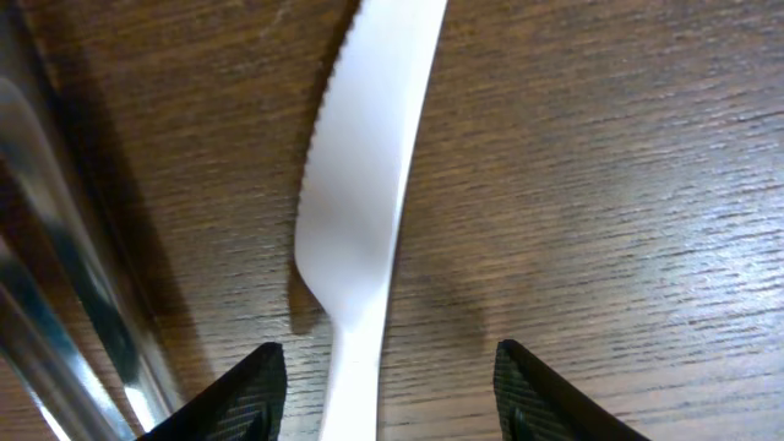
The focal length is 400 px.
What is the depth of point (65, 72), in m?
0.081
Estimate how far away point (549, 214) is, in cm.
8.8
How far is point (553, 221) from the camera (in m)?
0.088
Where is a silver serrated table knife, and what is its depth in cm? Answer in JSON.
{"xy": [355, 178], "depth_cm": 8.7}
